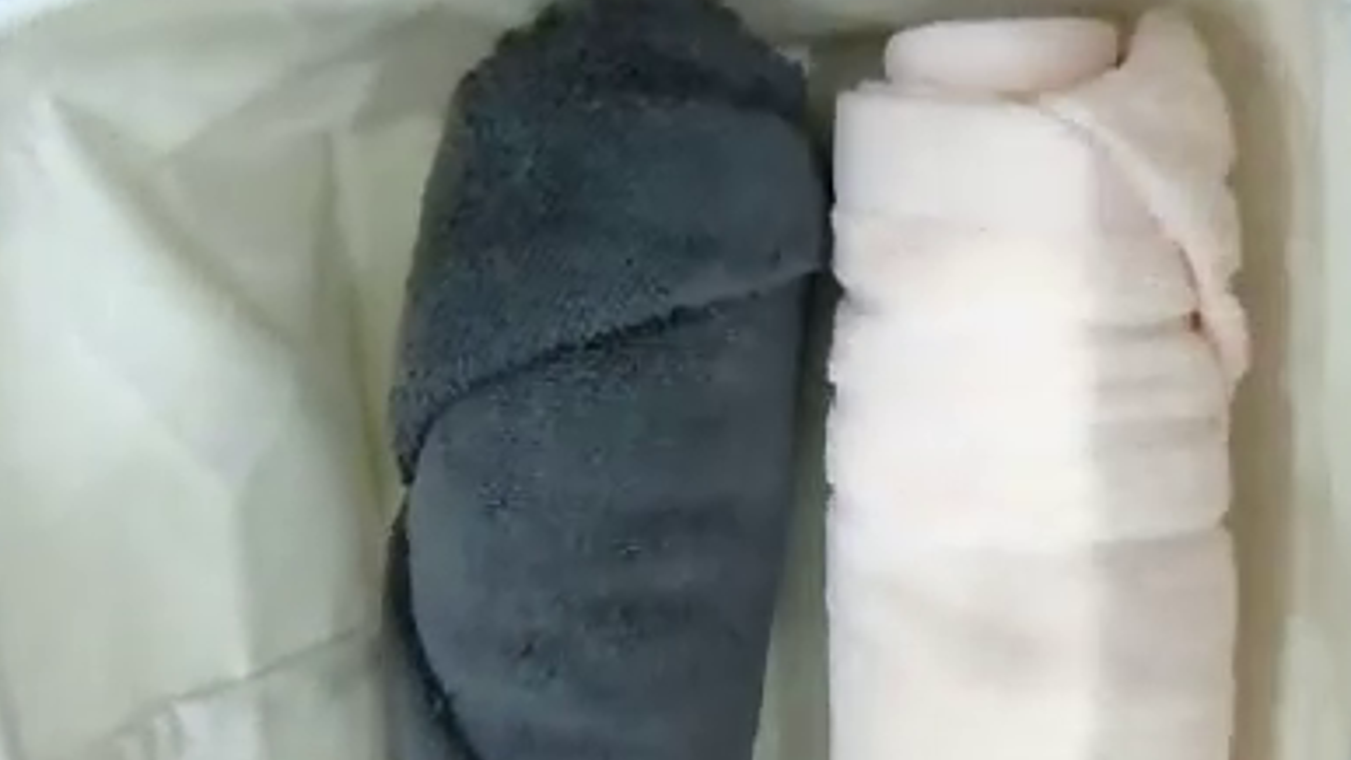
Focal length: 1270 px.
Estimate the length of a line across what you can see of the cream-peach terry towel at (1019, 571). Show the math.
Actual span ≈ 7.2 cm
Opposite edges: (831, 568), (1233, 575)
Span in pixels = √((1233 − 831)² + (575 − 568)²) = 402 px
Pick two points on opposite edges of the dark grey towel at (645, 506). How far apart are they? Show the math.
Actual span ≈ 7.2 cm
Opposite edges: (404, 474), (782, 525)
Span in pixels = √((782 − 404)² + (525 − 474)²) = 381 px
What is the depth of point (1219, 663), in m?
0.22
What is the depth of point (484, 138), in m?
0.21
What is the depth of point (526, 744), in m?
0.24
